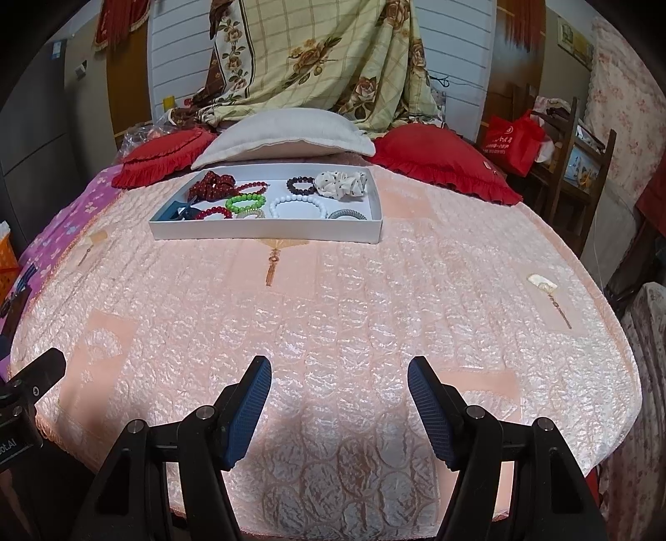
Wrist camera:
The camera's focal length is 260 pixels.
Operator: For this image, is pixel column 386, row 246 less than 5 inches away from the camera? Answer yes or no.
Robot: no
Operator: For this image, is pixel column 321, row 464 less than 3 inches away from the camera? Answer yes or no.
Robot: no
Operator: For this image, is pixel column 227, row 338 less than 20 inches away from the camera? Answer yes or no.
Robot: yes
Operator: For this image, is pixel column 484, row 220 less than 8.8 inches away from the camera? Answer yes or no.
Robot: no
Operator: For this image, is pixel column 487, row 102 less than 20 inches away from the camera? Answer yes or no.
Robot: no
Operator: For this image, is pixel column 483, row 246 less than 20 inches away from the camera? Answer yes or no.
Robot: yes
